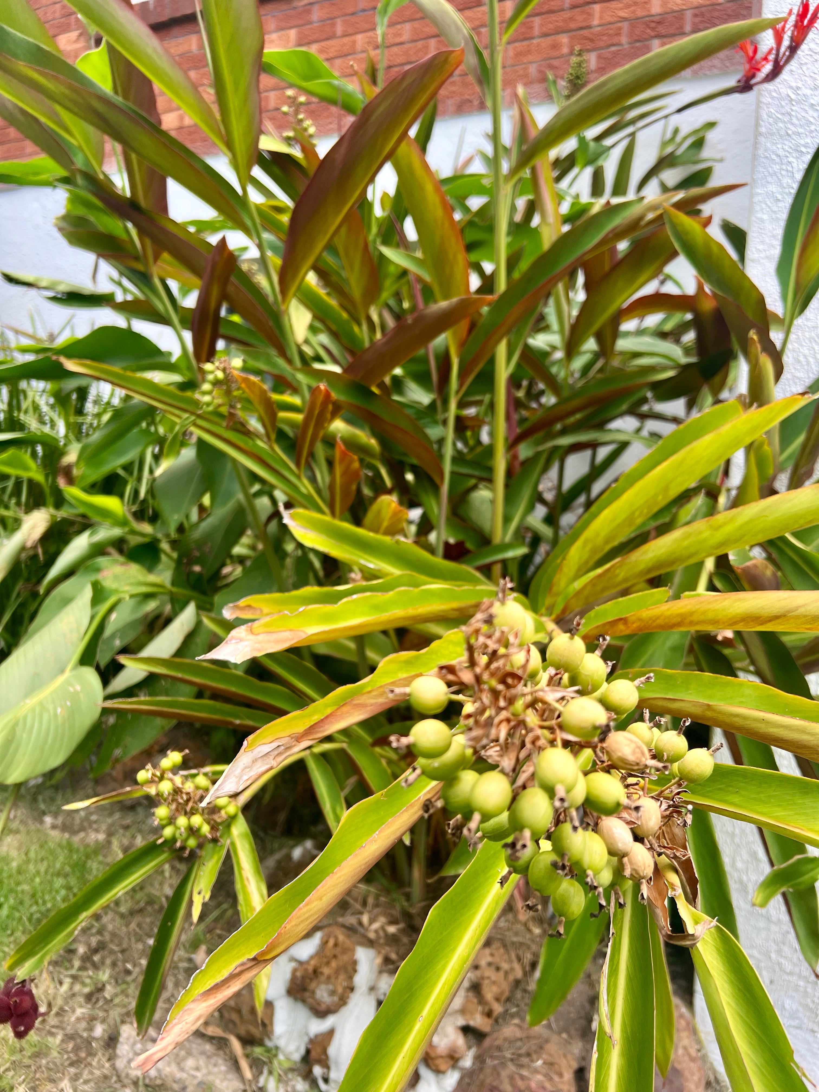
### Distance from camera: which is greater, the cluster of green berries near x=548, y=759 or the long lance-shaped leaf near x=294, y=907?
the long lance-shaped leaf

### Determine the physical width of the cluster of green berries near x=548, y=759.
approx. 141mm

